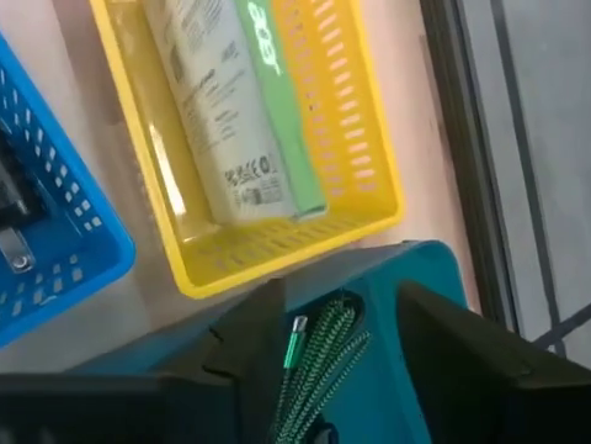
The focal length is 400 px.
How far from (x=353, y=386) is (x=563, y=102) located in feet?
6.025

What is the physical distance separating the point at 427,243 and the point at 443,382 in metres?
0.124

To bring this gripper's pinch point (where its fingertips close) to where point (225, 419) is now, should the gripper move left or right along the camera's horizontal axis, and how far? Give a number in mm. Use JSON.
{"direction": "left", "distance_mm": 22}

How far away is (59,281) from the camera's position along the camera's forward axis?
147mm

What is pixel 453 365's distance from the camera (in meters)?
0.073

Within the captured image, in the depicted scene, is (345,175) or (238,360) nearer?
(238,360)

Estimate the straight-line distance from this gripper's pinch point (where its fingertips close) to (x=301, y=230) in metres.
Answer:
0.092

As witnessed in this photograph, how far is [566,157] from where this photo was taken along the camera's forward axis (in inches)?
63.84

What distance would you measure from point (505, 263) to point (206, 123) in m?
0.245

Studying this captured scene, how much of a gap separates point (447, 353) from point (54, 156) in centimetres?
13.5

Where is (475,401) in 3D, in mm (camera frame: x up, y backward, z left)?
(-30, -66, -30)

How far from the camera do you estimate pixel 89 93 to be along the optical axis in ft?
0.612

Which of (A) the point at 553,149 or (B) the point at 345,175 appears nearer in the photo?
(B) the point at 345,175

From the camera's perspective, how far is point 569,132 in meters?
1.626

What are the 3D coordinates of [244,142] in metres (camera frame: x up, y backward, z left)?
(0.031, -0.155, 0.020)

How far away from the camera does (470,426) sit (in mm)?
68

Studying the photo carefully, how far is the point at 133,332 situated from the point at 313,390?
94 mm

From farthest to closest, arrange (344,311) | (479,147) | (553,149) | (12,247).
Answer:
(553,149), (479,147), (344,311), (12,247)

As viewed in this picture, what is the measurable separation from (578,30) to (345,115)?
201.6 centimetres

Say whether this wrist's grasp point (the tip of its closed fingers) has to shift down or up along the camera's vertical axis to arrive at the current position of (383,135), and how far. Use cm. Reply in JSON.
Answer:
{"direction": "up", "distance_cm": 6.0}

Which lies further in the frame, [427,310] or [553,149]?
[553,149]

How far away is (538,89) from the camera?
1.554 metres

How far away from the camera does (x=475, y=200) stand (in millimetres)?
288

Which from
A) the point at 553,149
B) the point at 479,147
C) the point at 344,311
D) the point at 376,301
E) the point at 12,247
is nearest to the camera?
the point at 12,247

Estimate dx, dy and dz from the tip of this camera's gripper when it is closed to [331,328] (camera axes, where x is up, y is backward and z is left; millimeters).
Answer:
(-35, -95, -6)

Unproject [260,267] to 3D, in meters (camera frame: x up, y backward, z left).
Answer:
(-0.018, -0.163, 0.014)

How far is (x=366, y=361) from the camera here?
0.828 feet
